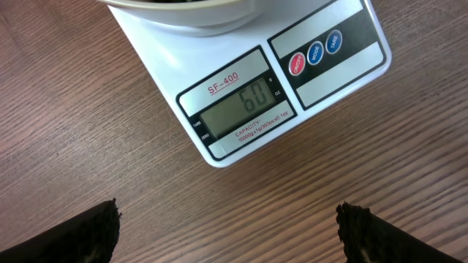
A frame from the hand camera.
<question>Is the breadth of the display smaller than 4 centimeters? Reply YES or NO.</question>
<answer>YES.</answer>
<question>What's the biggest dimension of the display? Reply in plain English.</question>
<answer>5.0 centimeters.</answer>
